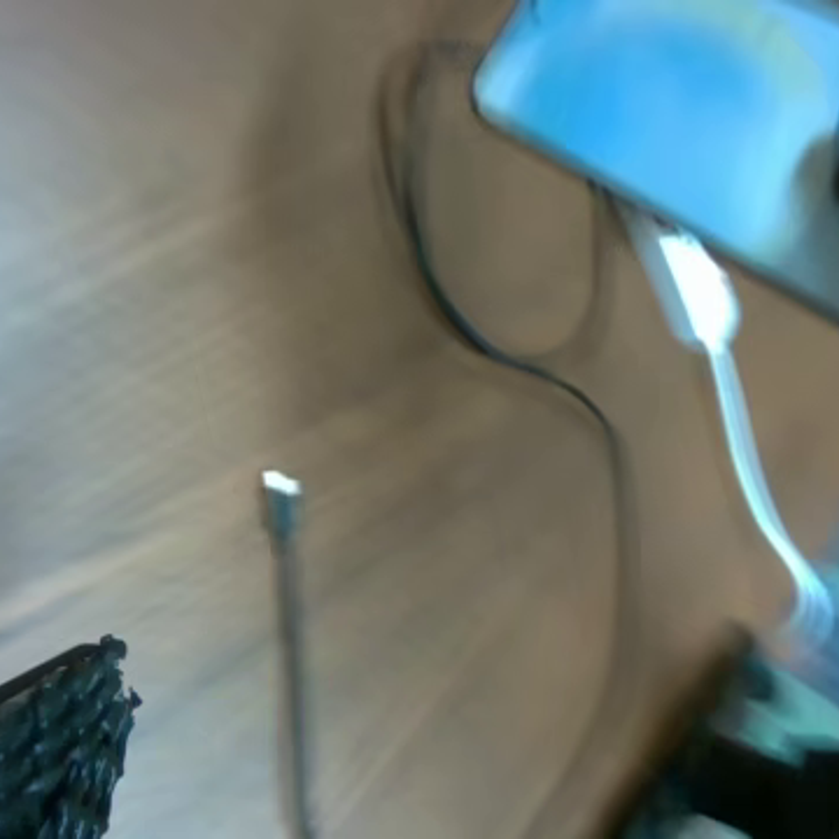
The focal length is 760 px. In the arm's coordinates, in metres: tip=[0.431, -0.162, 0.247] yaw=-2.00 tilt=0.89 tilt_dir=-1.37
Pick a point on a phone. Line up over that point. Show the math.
Phone: at (702, 101)
Spot straight below the gripper: (5, 519)
Error right in the image ≈ 0.130 m
Error up in the image ≈ 0.130 m
Image right, in the arm's axes = (cos(yaw), sin(yaw)) = (cos(-2.00), sin(-2.00)) = (-0.416, -0.909)
Image up, in the arm's axes = (-sin(yaw), cos(yaw)) = (0.909, -0.416)
Move = error right × image right + error up × image up = 0.130 × (-0.416, -0.909) + 0.130 × (0.909, -0.416) = (0.064, -0.172) m
Target = tip + move = (0.431, -0.162) + (0.064, -0.172) = (0.495, -0.334) m
Distance to move = √(0.064² + (-0.172)²) = 0.184 m
Lined up already (within 0.02 m)? 0.184 ≥ 0.02, so no
